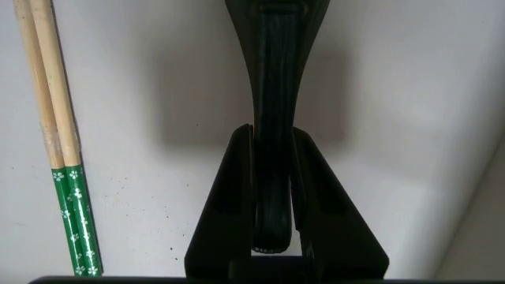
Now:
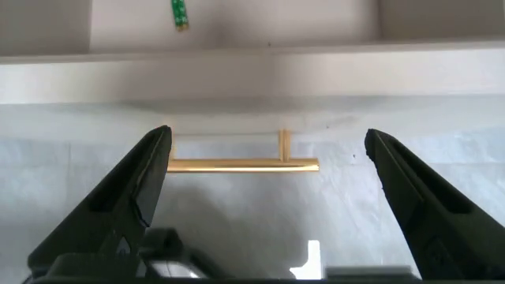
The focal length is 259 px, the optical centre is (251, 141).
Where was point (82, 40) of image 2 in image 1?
out of view
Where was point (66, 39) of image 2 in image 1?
out of view
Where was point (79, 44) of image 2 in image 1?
out of view
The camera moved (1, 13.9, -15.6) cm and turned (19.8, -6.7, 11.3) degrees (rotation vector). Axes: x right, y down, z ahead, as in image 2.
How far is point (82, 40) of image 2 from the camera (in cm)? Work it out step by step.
Same point in image 1: out of view, so can't triangulate
Estimated depth: about 30.3 cm
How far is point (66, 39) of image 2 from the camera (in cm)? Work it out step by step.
Same point in image 1: out of view, so can't triangulate
Estimated depth: about 27.5 cm
